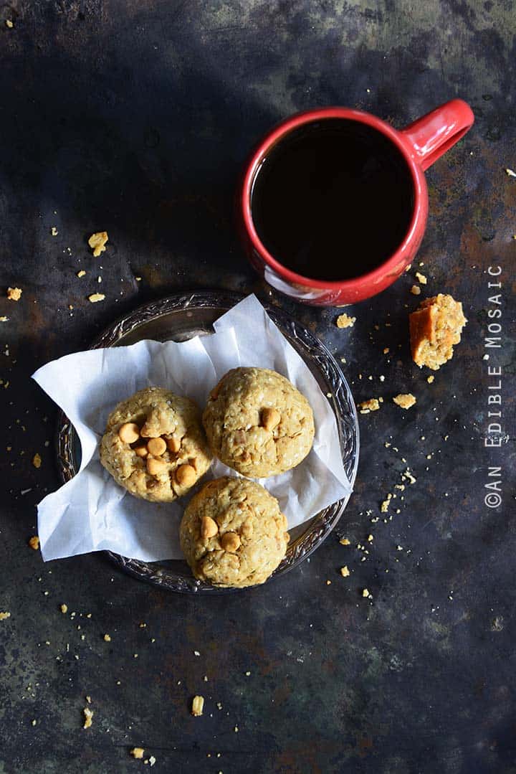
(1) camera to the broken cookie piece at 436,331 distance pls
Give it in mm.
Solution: 564 mm
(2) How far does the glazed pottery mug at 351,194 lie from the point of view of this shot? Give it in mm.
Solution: 511 mm
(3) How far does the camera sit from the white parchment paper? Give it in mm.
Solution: 545 mm
